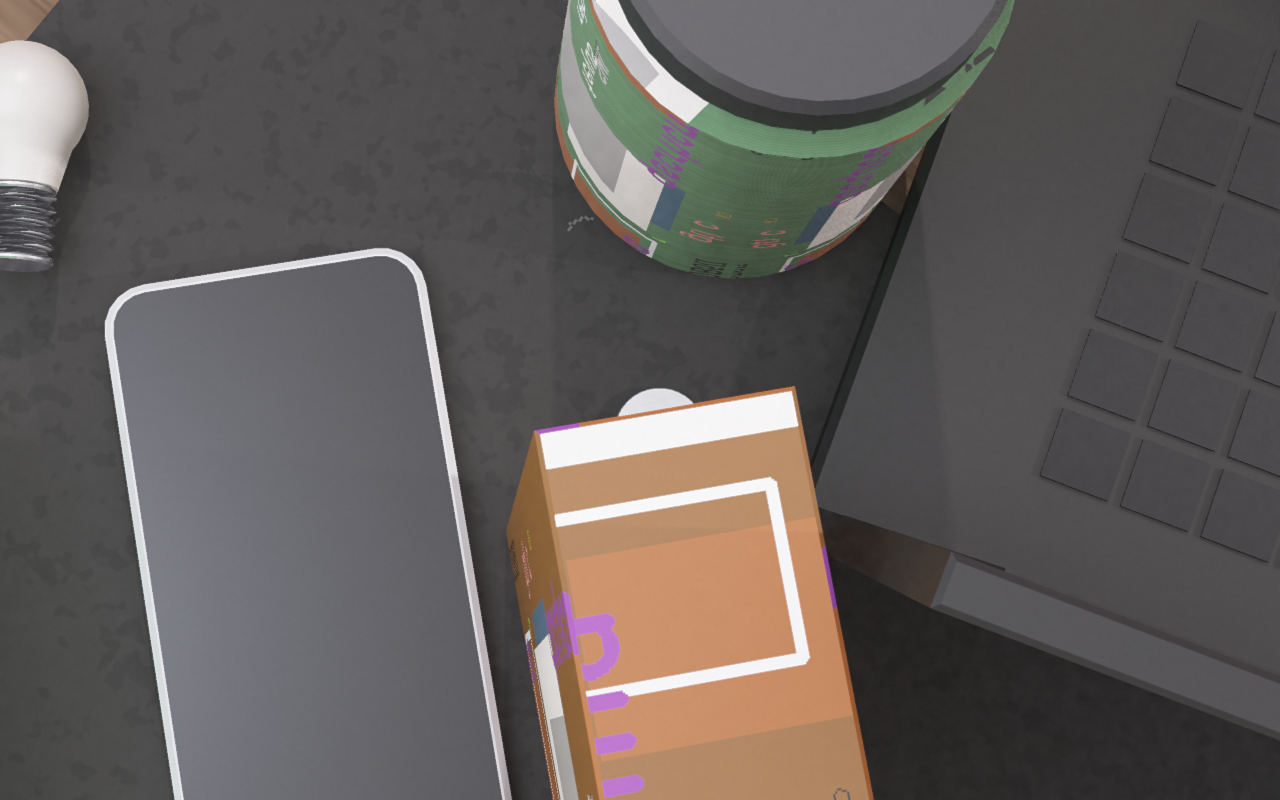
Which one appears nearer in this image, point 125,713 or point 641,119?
point 641,119

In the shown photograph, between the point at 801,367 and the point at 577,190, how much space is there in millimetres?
64

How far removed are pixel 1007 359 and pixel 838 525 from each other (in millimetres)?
107

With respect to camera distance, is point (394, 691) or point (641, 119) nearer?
point (641, 119)

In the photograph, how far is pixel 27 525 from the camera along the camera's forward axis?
0.550 metres

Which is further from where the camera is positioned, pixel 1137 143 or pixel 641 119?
pixel 1137 143

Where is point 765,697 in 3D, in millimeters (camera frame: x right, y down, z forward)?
(19, 44, 377)

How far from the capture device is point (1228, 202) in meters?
0.568

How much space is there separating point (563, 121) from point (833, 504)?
102 mm

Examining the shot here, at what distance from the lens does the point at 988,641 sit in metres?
0.562

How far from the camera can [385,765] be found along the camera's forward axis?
540 millimetres

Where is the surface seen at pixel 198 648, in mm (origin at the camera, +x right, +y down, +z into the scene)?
(-94, 53, 541)

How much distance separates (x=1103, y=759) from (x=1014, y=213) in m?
0.123

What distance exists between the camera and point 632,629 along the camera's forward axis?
377 millimetres

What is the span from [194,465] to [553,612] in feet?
0.514

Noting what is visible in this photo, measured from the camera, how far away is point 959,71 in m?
0.450

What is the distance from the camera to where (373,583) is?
54.6cm

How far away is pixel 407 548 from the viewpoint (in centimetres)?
54.7

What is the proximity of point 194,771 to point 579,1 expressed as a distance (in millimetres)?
187

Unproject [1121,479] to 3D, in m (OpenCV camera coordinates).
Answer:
(0.106, 0.018, 0.557)

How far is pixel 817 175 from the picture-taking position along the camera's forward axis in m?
0.464
